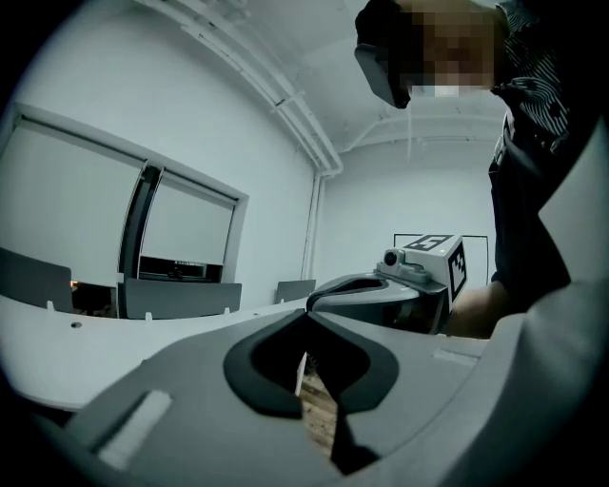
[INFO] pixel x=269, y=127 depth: 1.43 m
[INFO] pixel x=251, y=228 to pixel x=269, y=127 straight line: 1.24 m
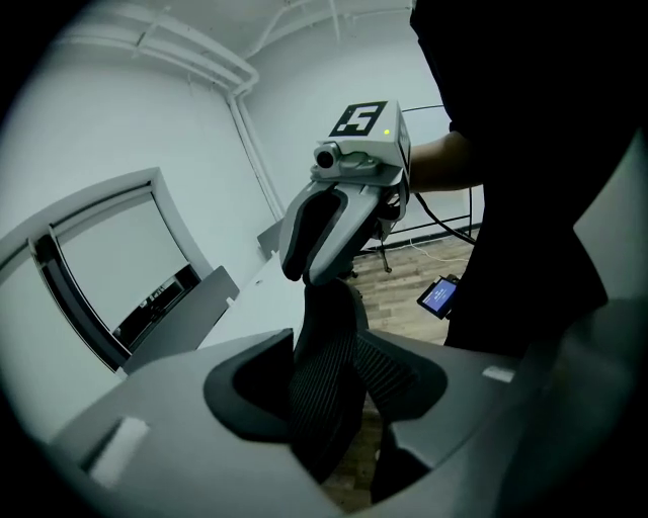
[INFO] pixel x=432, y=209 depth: 1.74 m
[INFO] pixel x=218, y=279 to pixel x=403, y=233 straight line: 2.21 m
